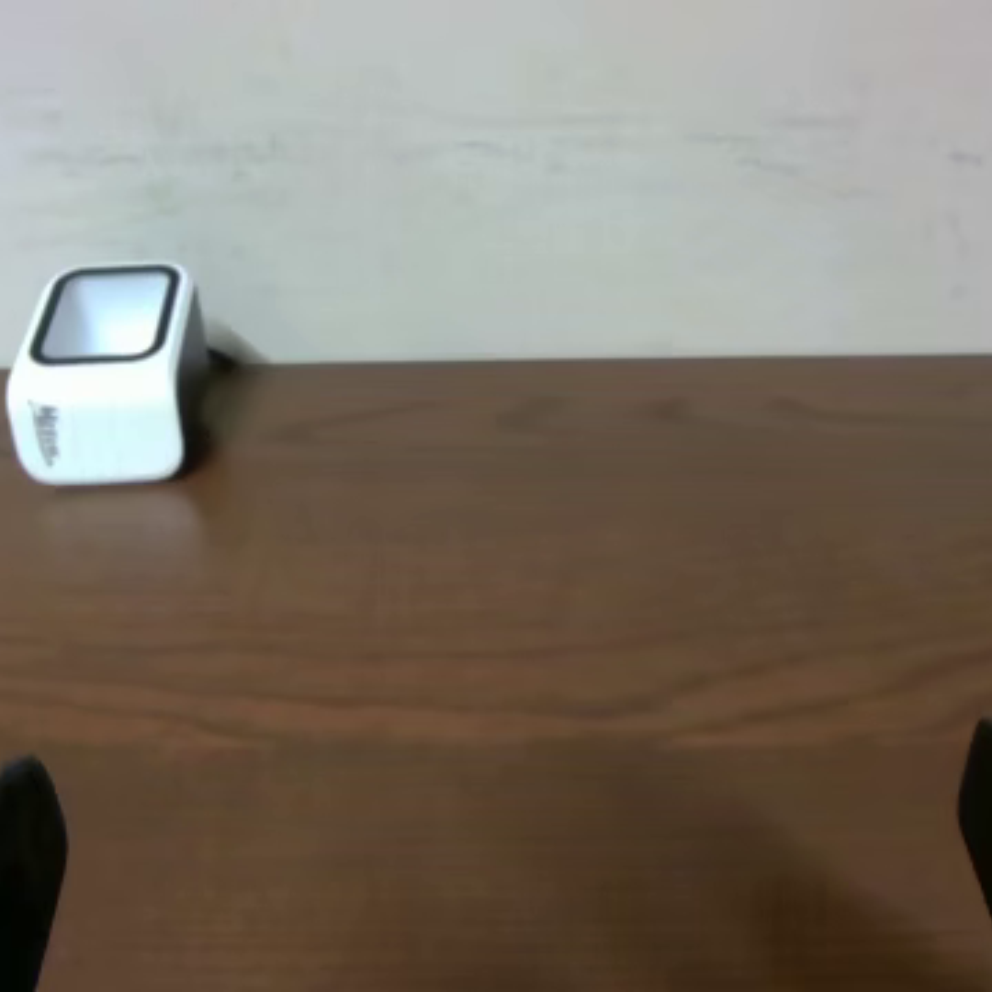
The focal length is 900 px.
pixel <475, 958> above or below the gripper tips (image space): below
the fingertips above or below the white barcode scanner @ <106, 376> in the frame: below
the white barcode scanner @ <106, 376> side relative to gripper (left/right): left
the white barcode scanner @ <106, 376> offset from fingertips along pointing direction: 0.368 metres
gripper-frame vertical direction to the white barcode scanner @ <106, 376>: down
